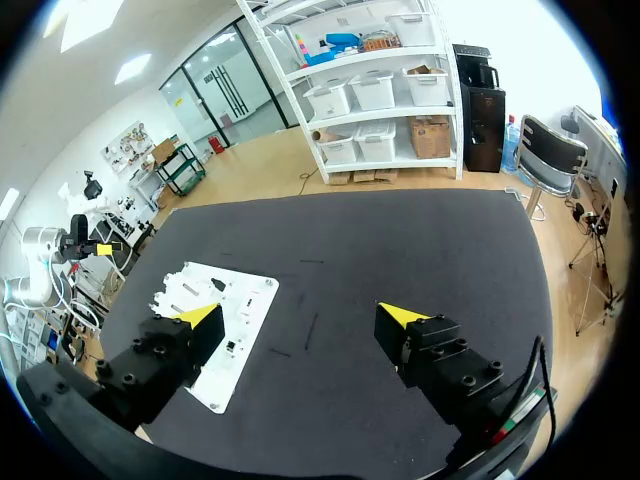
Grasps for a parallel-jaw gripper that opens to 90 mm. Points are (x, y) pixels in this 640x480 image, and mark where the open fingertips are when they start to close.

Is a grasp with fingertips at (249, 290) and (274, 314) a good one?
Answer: Yes

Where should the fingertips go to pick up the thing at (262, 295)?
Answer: [[248, 329], [267, 286]]

